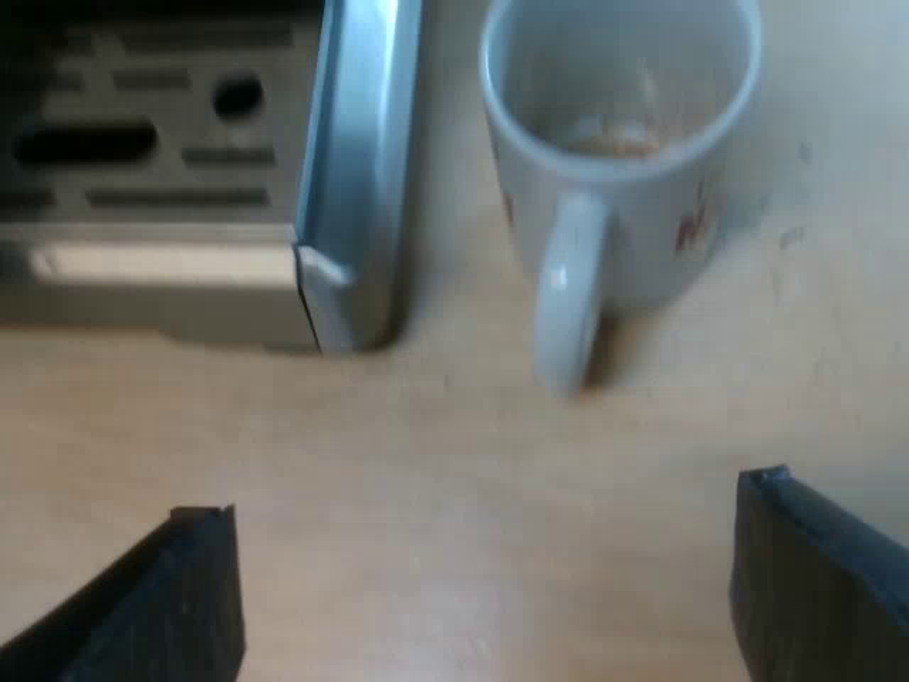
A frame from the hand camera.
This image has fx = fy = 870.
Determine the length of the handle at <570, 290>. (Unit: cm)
It's about 6.5 cm long.
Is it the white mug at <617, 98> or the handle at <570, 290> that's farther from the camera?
That would be the white mug.
